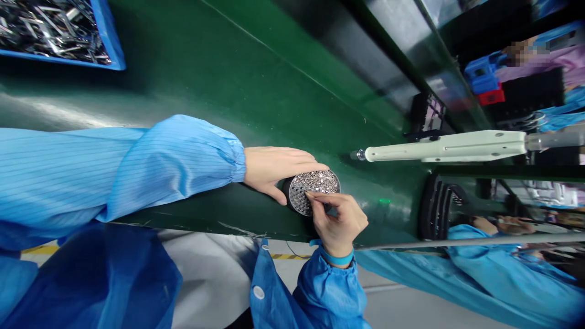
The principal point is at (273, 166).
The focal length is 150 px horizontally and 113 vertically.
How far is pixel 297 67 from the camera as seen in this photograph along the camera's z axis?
0.28m

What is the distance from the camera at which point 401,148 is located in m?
0.21

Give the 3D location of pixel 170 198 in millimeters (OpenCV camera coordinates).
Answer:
(-117, 49, 166)

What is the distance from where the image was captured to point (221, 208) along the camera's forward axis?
207mm

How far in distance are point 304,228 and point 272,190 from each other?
0.448 ft

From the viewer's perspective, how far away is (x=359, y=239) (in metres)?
0.34

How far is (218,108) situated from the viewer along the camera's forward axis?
20.8 cm

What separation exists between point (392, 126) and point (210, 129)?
1.597 ft

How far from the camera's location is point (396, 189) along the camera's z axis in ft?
1.39

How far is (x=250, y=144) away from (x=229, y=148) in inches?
3.10

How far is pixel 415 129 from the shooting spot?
0.46 meters

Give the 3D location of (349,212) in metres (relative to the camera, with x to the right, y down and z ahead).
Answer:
(0.101, 0.083, 0.195)

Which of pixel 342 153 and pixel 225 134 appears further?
pixel 342 153

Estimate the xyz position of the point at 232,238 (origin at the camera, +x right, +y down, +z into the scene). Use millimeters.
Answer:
(-97, 226, 341)

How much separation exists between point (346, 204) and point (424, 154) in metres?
0.14

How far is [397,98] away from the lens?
1.431 feet

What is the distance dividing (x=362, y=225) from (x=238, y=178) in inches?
7.28

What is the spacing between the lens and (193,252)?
25.3cm

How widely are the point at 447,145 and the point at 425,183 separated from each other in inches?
18.84
